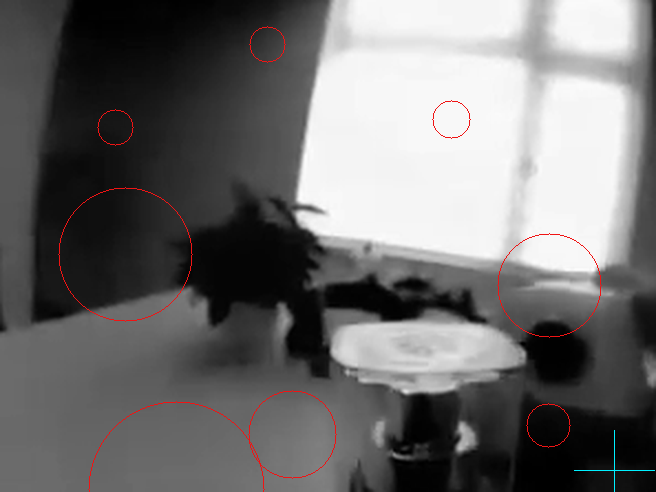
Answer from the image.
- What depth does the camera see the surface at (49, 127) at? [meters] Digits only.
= 3.13
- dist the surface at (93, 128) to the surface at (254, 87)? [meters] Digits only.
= 1.30
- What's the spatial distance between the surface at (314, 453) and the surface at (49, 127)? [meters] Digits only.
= 3.55
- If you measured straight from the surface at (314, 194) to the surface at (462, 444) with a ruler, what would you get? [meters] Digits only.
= 2.44
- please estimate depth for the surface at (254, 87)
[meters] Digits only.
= 2.58
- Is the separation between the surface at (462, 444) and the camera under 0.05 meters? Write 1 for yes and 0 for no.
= 0
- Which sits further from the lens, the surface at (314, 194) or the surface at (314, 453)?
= surface at (314, 194)
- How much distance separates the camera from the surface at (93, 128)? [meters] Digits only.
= 2.98
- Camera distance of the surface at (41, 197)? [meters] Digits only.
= 3.16
